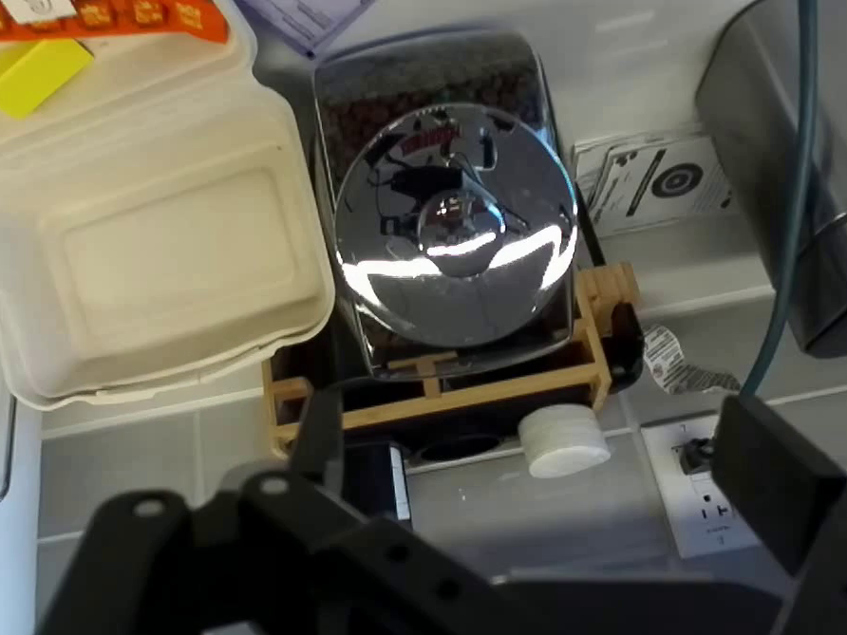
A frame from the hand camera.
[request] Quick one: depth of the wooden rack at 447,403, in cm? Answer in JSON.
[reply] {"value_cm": 50.9}
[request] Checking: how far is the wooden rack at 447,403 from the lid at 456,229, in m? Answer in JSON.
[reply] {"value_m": 0.183}
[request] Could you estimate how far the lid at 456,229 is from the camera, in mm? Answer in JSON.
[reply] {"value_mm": 358}
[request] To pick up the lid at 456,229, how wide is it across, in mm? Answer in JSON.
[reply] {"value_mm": 126}
